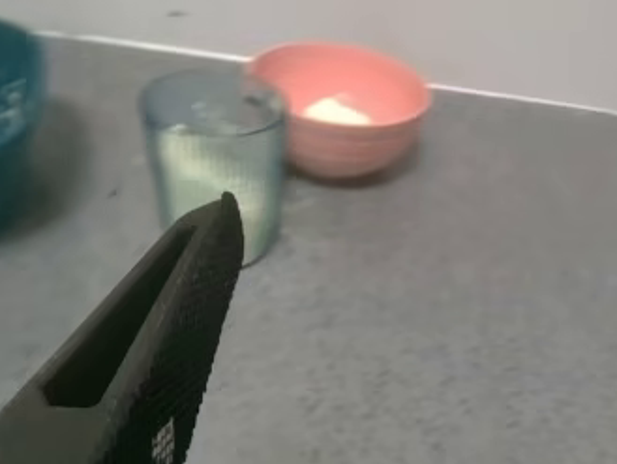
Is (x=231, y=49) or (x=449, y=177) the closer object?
(x=449, y=177)

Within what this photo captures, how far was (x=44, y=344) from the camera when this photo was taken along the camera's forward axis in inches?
14.42

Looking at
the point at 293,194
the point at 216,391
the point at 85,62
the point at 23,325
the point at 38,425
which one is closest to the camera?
the point at 38,425

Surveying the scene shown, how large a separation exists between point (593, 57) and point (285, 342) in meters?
0.490

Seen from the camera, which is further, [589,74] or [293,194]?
[589,74]

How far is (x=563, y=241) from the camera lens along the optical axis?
0.475 metres

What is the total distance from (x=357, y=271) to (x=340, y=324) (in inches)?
2.07

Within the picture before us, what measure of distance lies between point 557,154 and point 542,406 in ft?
1.056

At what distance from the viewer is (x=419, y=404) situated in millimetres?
344

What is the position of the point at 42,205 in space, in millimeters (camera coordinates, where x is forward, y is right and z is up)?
(463, -183, 18)

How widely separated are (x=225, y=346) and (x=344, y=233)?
135 millimetres

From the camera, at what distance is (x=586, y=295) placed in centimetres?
42.4

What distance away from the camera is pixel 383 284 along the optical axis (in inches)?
16.59

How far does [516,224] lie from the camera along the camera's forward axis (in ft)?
1.598

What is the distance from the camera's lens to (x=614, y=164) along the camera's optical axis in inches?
22.87

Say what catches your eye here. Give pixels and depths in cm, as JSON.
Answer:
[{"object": "bowl", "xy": [346, 108], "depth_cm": 56.0}, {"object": "cup", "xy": [214, 162], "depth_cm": 36.7}]

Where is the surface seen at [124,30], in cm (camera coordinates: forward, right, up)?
(66.5, -18.2, 20.4)

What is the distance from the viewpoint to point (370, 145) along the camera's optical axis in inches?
18.14
